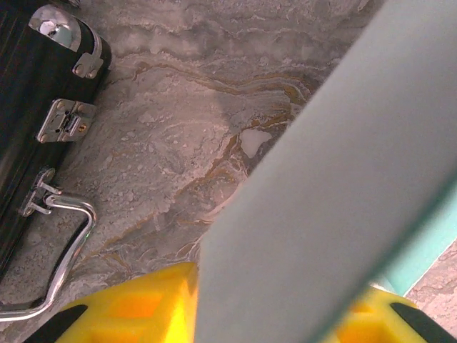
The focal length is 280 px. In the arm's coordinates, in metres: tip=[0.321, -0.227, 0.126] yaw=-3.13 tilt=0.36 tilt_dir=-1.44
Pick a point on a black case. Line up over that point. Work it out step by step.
Black case: at (48, 67)
Spot straight below the gripper: (243, 207)
Offset right in the picture ~ -0.092 m
Offset up in the picture ~ 0.082 m
Picture right, in the arm's axes = (cos(yaw), sin(yaw)) = (cos(-3.13), sin(-3.13)) = (-1.000, -0.012)
Picture up, in the arm's axes = (-sin(yaw), cos(yaw)) = (0.012, -1.000)
Move = offset right * picture right + offset up * picture up = -0.092 * (-1.000, -0.012) + 0.082 * (0.012, -1.000) = (0.093, -0.081) m
New position = tip + move = (0.321, -0.227) + (0.093, -0.081) = (0.414, -0.308) m
Length of the move = sqrt(0.093**2 + (-0.081)**2) = 0.123 m
Lined up before moving (within 0.02 m)? 0.123 >= 0.02, so no
